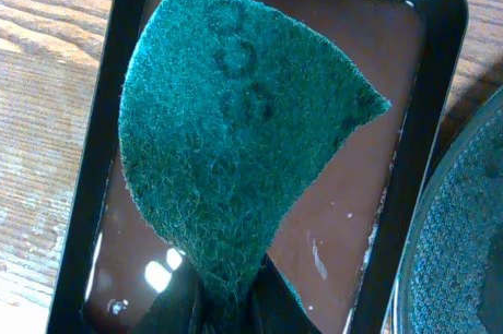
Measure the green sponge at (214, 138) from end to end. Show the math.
True span ≈ 5.5 cm
Opposite edges: (152, 225), (298, 22)
Apparent span = √((298 − 152)² + (225 − 22)²) = 250 px
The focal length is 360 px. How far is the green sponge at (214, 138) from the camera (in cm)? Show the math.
Distance = focal length × true span / apparent span = 360 × 5.5 / 250 = 7.9 cm
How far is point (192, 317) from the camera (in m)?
0.060
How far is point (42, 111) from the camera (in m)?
0.246
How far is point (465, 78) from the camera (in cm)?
22.1
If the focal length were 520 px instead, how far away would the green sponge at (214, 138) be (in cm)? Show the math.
Distance = focal length × true span / apparent span = 520 × 5.5 / 250 = 11.4 cm
